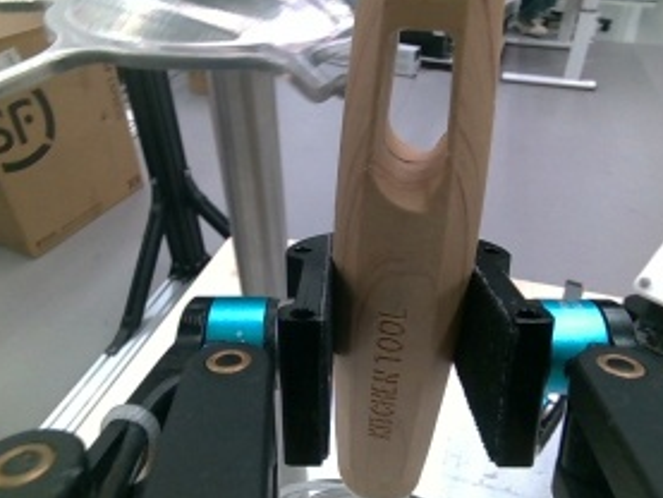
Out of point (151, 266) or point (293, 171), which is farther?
point (293, 171)

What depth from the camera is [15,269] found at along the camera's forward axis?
1.671m

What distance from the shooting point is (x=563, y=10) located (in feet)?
11.534

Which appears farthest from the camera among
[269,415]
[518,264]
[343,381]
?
[518,264]

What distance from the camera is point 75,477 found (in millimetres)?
53

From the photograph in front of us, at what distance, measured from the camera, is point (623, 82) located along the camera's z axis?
110.89 inches

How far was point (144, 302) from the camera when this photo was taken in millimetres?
1446

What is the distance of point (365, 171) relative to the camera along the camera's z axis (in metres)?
0.083

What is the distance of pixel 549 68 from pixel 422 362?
10.817ft

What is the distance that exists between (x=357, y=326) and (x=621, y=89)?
3178 mm

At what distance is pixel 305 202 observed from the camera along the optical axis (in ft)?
6.289

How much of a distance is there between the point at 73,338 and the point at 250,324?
153.3cm

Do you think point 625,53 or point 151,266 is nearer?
point 151,266

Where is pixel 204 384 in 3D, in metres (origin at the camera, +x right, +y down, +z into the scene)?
(-0.016, 0.017, 0.066)

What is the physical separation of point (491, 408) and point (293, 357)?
0.034 m

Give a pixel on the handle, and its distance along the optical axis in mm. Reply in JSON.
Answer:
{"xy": [408, 264], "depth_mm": 88}

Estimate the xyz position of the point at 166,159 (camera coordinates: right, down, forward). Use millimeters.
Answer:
(-423, -230, 1344)

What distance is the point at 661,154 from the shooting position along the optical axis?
85.13 inches
